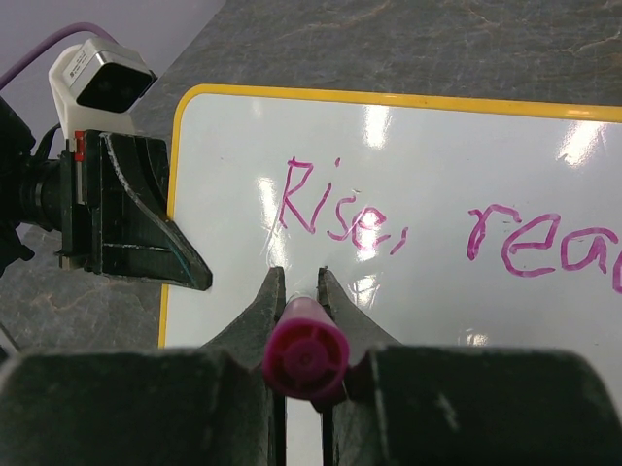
Estimate, in the real 3D scene, the distance from the surface at column 312, row 264 to the surface at column 308, row 62.
1: 401 mm
2: 673 mm
-> 1
Tell me if the surface at column 577, row 140 is beyond 300 mm from the camera.
1: No
2: Yes
-> 1
From where the camera is, is the surface at column 308, row 62 the more distant one compared to the surface at column 312, row 264?
1: Yes
2: No
-> 1
quick q: the surface at column 423, row 232 farther from cam than the surface at column 307, row 288?
1: Yes
2: No
-> 2
quick q: the surface at column 476, row 62 farther from cam than the surface at column 537, row 300?
1: No
2: Yes
-> 2
Give me the direct distance from the surface at column 423, row 232 to the surface at column 577, row 140.
1: 342 mm
2: 157 mm
3: 72 mm
4: 33 mm
-> 3
Please estimate how far the surface at column 476, row 62 lies from the surface at column 307, row 288.
1: 351 mm
2: 210 mm
-> 1
